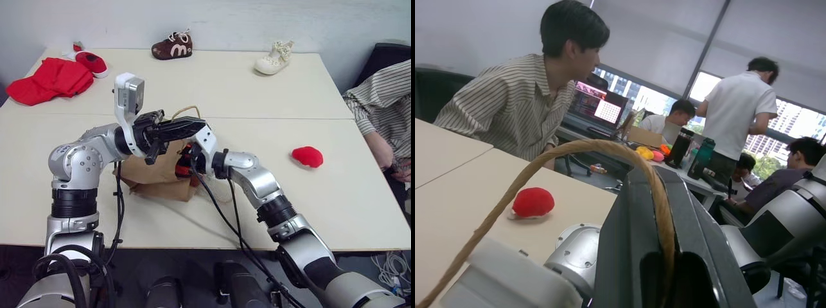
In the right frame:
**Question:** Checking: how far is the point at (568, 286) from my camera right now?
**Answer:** 11.8 centimeters

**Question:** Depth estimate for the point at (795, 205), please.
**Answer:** 28.2 centimeters

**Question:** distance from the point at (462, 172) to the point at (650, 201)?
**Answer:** 52.1 centimeters

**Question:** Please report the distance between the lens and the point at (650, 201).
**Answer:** 6.5 centimeters

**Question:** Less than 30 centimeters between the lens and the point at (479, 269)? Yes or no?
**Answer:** yes

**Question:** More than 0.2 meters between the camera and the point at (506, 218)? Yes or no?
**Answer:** yes

